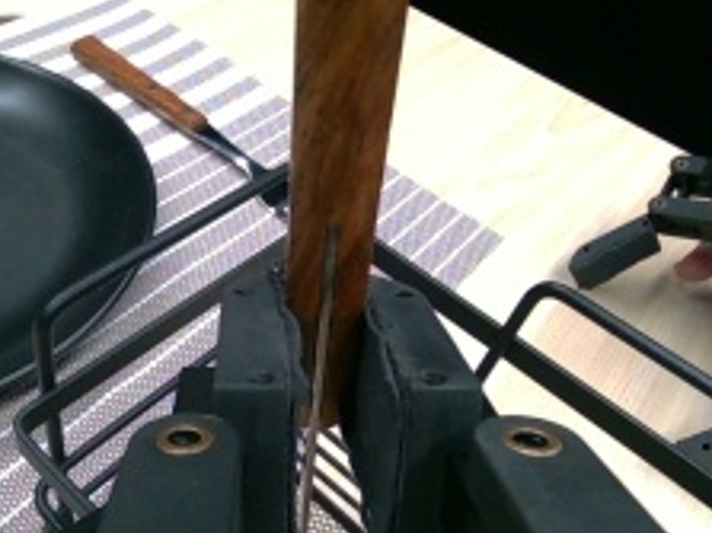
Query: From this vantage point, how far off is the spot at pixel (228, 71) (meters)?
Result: 0.408
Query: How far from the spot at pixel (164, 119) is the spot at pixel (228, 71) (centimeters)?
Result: 6.4
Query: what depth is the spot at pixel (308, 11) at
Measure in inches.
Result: 2.8
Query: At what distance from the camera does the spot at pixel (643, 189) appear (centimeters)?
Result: 42.4
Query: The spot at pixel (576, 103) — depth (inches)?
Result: 18.7
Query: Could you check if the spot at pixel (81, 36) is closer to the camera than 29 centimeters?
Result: nope
